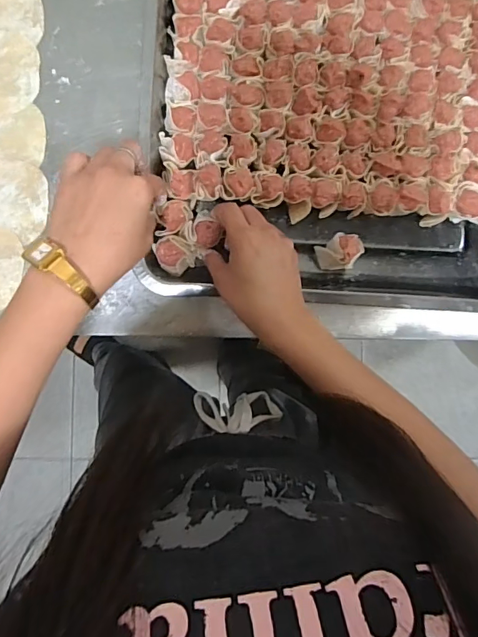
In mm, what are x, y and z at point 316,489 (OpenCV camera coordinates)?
(51, 109, 323)

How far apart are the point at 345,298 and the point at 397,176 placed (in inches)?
5.12

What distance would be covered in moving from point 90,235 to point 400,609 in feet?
0.863

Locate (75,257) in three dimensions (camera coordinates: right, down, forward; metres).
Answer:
(-0.110, -0.044, 0.304)

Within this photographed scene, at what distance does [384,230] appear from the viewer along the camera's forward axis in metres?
0.460

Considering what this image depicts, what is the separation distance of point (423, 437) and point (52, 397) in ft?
3.512

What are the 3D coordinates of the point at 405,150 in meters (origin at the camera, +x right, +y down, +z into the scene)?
(0.162, -0.166, 0.426)

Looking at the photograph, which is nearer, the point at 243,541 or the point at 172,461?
the point at 243,541

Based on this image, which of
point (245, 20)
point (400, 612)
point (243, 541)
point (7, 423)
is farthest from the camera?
point (245, 20)

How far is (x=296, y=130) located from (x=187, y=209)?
0.129 metres

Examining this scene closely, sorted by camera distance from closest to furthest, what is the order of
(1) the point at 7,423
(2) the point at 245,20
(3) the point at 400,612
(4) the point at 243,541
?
(3) the point at 400,612
(4) the point at 243,541
(1) the point at 7,423
(2) the point at 245,20

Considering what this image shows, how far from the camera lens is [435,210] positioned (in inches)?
17.11

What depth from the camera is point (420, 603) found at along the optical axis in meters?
0.188

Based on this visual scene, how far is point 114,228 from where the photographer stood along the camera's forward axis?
0.314m

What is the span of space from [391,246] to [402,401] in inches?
6.57

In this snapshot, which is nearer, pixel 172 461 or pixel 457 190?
pixel 172 461

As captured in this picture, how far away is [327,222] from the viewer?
0.464 meters

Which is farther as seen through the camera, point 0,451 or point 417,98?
point 417,98

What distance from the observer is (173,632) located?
17.8 cm

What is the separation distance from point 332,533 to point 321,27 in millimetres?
430

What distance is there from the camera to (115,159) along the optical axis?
13.12 inches

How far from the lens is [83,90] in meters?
0.428

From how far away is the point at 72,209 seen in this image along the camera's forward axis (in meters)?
0.316
